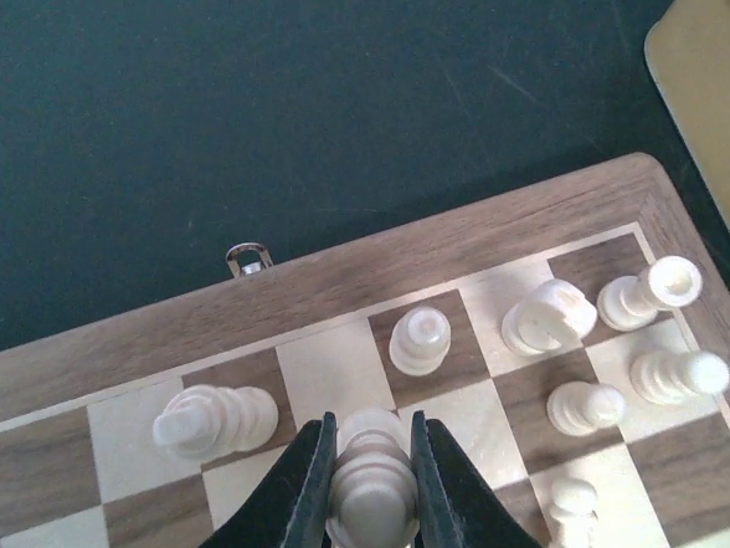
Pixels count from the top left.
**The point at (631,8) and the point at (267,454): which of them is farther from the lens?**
The point at (631,8)

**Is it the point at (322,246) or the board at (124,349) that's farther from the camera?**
The point at (322,246)

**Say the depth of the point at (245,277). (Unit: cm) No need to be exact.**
16cm

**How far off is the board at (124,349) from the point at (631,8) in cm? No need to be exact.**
25cm

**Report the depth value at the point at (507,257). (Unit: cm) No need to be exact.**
16cm

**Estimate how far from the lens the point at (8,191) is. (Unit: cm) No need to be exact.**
20cm

